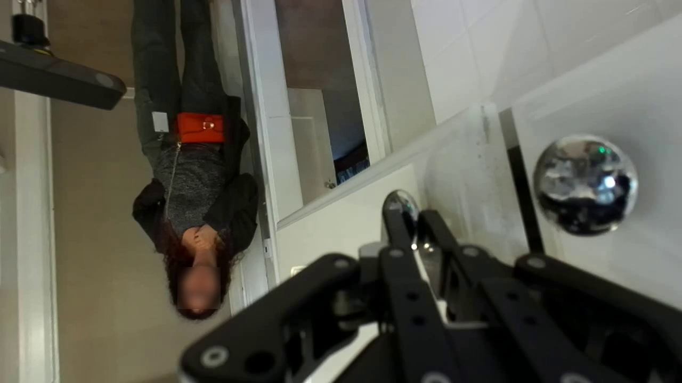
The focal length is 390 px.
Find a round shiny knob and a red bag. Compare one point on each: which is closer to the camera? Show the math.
Round shiny knob: pixel (586, 173), depth ≈ 12.7 cm
Red bag: pixel (200, 126), depth ≈ 163.8 cm
Compare the depths: 12.7 < 163.8
Closer: round shiny knob
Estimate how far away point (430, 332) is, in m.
0.084
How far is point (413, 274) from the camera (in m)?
0.112
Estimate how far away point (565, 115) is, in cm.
14.7
